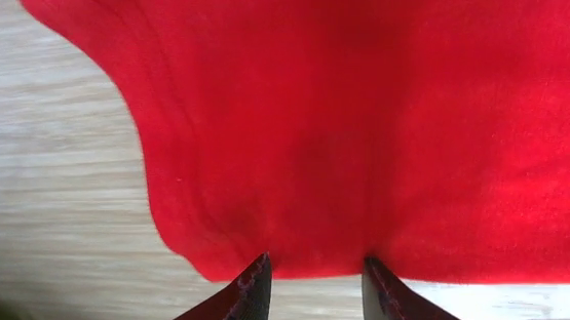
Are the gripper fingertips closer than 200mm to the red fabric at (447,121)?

Yes.

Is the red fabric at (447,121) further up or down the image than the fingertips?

Up.

